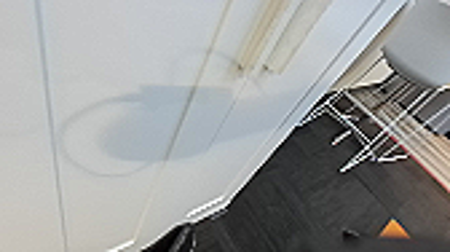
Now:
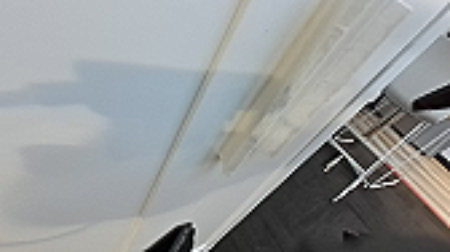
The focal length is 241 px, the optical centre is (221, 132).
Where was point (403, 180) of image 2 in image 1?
[411, 156]
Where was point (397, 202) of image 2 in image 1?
[405, 174]
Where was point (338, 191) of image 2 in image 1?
[345, 162]
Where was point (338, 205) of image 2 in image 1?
[346, 175]
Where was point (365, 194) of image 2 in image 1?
[373, 167]
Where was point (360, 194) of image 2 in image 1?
[367, 166]
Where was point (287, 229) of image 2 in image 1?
[297, 193]
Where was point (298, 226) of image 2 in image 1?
[307, 191]
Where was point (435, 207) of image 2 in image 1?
[443, 181]
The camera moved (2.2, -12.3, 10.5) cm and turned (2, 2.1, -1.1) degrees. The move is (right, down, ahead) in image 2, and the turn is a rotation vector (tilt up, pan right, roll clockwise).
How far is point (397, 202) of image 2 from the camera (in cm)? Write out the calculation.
Same point in image 1: (405, 174)
Lens distortion: small
With the camera's turn undone = (405, 174) rotated by (-2, -2.1, 1.1) degrees = (392, 185)
Parallax in y = 185 - 202 = -17 px
Pixels from centre = 185 - 132 = 53 px
Depth = (focal length * move down - pixels from centre * move ahead) / parallax = (241 * (-12.3) - 53 * 10.5) / (-17) = (-2964.3 - 556.5) / (-17) = -3520.8 / (-17) = 207.1 cm
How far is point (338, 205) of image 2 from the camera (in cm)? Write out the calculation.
Same point in image 1: (346, 175)
Lens distortion: small
With the camera's turn undone = (346, 175) rotated by (-2, -2.1, 1.1) degrees = (335, 185)
Parallax in y = 185 - 205 = -20 px
Pixels from centre = 185 - 132 = 53 px
Depth = (focal length * move down - pixels from centre * move ahead) / parallax = (241 * (-12.3) - 53 * 10.5) / (-20) = (-2964.3 - 556.5) / (-20) = -3520.8 / (-20) = 176.0 cm
